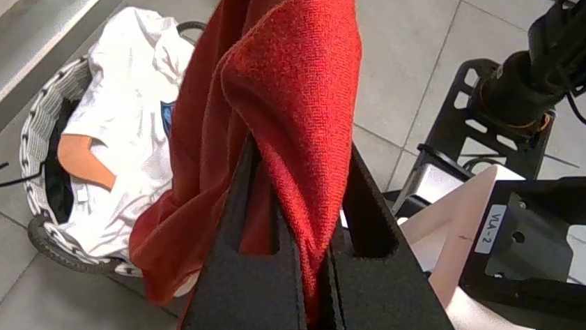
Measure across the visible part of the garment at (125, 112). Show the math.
True size ≈ 41.3 cm
Endpoints: (96, 261), (145, 11)
Apparent size = √((145 − 96)² + (261 − 11)²) = 255 px
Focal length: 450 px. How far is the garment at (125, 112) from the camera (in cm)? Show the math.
Depth = focal length × true size ÷ apparent size = 450 × 41.3 ÷ 255 = 72.9 cm
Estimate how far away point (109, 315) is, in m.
0.91
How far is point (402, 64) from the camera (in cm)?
129.6
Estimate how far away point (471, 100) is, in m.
0.66
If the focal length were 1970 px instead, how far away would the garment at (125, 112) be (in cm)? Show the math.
Depth = focal length × true size ÷ apparent size = 1970 × 41.3 ÷ 255 = 319.1 cm
